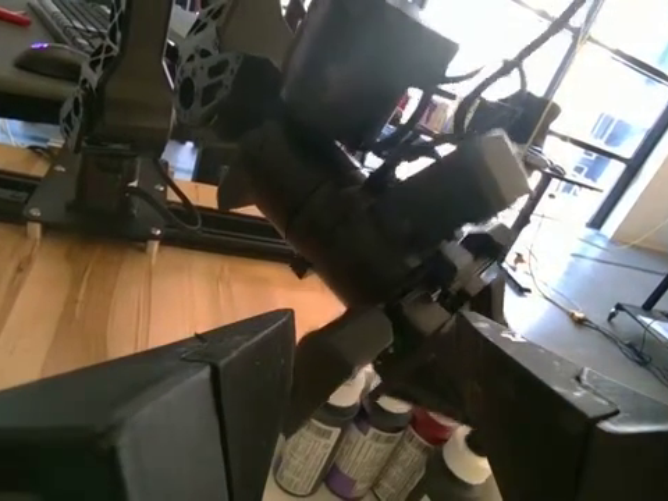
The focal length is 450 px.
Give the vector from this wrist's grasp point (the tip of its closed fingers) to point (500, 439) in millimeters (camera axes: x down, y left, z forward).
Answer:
(16, -19, -27)

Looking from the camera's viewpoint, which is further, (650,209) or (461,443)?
(650,209)

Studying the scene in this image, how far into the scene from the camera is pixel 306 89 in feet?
0.658

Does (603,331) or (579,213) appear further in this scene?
(579,213)

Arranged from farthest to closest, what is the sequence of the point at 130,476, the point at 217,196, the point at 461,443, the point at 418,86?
the point at 217,196 > the point at 461,443 > the point at 418,86 > the point at 130,476

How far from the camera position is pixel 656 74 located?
393.2 cm

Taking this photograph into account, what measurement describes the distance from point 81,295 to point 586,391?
408mm

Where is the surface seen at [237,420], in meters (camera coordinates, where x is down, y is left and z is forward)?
(0.024, 0.014, 0.064)

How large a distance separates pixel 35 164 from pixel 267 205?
17.99 inches

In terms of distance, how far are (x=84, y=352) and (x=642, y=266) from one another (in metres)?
5.040

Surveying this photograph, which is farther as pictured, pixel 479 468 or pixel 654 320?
pixel 654 320

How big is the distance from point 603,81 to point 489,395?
15.364 feet

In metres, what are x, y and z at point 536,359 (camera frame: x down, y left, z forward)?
(0.019, -0.035, 0.077)

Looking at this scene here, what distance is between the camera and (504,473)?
0.080 m

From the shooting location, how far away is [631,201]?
437.2 centimetres

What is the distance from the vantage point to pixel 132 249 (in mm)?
466

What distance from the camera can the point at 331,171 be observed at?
219 mm

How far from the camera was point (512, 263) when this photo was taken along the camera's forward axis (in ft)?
10.673

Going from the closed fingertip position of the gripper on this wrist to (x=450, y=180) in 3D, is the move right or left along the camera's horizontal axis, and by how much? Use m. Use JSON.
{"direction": "right", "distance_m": 0.037}

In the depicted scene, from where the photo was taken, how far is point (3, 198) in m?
0.429

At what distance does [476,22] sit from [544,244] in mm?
1922

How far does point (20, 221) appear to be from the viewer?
43.4 centimetres

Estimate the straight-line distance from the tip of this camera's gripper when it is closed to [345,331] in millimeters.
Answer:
49

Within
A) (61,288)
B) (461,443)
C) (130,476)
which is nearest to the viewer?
(130,476)

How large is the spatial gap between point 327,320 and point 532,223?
4.110 metres

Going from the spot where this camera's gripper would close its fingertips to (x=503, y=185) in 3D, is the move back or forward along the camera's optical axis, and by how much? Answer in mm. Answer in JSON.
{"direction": "forward", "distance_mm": 72}

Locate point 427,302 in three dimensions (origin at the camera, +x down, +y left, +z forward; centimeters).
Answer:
(2.3, -4.2, 19.8)
